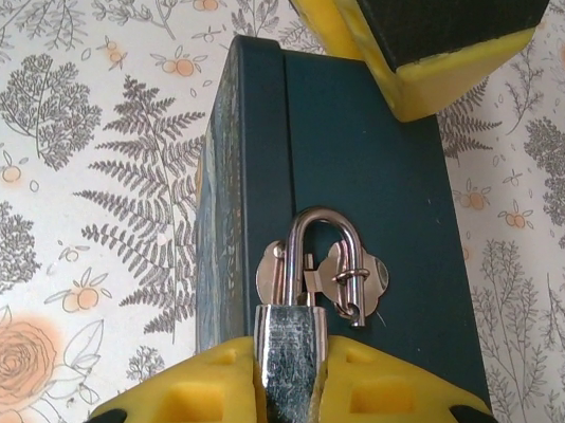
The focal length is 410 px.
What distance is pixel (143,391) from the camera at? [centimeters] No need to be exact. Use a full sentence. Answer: The depth of pixel (143,391) is 7cm.
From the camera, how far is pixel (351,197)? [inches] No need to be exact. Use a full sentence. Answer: The range from the camera to pixel (351,197) is 5in.
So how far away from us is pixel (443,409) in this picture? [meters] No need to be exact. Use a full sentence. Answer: The range from the camera to pixel (443,409) is 0.06m.
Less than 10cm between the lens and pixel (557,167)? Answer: no
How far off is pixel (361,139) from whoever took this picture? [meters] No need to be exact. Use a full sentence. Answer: From the lens, pixel (361,139) is about 0.14m away.
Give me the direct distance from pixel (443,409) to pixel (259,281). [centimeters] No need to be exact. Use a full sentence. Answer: From pixel (443,409) to pixel (259,281) it is 6cm.
